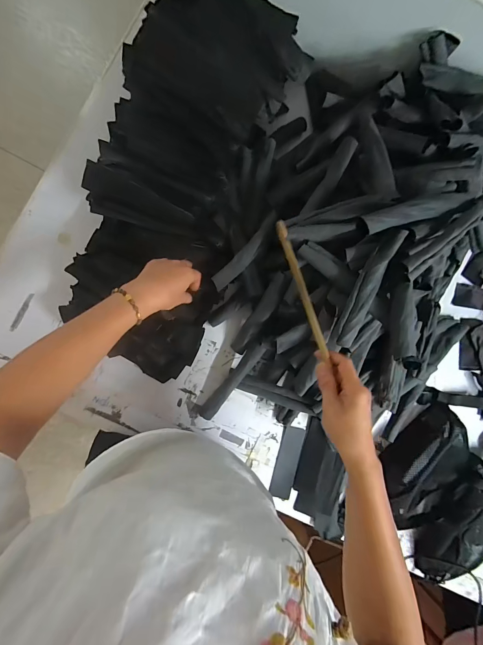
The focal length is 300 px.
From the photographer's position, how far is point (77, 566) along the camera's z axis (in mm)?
191

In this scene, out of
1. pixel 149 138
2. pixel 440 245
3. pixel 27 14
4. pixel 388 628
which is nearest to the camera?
pixel 388 628

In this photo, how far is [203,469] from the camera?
0.341 meters

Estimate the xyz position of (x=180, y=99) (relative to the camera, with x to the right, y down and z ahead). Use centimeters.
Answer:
(-10.0, -36.4, 49.9)

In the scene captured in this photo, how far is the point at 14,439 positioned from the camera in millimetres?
324

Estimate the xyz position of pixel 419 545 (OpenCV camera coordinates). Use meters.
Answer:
(0.395, 0.496, 0.677)

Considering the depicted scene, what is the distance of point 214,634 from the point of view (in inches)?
7.68

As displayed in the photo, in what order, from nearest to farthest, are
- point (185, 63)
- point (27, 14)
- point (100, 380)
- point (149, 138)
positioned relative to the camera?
point (185, 63) < point (149, 138) < point (100, 380) < point (27, 14)

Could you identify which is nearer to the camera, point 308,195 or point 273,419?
point 308,195

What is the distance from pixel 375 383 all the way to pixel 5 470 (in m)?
0.546

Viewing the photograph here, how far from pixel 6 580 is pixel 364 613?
37.7cm

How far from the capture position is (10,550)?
0.194m

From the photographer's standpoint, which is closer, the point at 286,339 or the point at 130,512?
the point at 130,512

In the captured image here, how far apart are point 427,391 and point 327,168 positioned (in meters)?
0.536

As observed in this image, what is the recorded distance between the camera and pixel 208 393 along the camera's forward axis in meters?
0.638

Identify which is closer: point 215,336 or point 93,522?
point 93,522

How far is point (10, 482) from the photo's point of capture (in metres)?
0.250

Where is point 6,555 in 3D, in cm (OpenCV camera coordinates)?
(-14.6, 14.5, 19.0)

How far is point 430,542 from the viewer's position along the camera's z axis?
662 mm

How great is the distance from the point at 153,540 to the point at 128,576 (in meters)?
0.027

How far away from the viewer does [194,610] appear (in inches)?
7.68

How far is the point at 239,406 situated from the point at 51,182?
0.583 meters

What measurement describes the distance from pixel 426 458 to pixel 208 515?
22.07 inches
